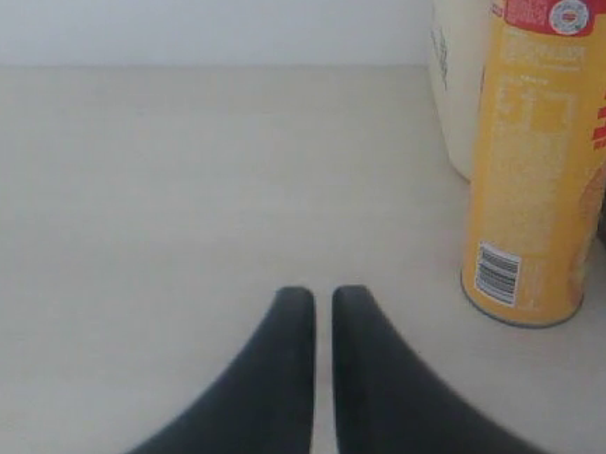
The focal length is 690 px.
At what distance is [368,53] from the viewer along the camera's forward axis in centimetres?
65.9

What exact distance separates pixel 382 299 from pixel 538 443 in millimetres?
113

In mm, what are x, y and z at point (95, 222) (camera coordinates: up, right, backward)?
(4, -138, -469)

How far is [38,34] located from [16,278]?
1.114ft

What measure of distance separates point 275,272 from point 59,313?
12.2 cm

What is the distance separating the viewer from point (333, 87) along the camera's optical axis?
2.059 ft

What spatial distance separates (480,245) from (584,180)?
6.5cm

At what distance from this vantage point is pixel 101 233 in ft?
1.50

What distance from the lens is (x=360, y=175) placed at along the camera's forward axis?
1.643 ft

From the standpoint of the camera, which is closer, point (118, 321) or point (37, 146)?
point (118, 321)

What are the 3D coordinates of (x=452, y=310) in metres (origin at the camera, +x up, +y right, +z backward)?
(-0.046, 0.083, -0.381)

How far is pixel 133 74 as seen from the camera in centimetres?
67.1

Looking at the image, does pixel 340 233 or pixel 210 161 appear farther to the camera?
pixel 210 161

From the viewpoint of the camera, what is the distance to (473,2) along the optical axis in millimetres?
399

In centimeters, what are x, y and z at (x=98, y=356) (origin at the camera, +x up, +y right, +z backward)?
(-6.6, -10.6, -36.9)

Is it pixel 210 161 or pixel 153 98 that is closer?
pixel 210 161

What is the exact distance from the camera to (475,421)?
0.07 meters

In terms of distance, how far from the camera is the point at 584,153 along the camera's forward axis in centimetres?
30.7

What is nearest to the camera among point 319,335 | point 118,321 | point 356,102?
point 319,335

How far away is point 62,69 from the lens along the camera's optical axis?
688 millimetres

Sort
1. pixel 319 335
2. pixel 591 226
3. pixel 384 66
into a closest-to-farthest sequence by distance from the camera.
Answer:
pixel 319 335 → pixel 591 226 → pixel 384 66

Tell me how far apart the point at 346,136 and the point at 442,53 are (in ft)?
0.34

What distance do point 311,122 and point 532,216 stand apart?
0.909ft
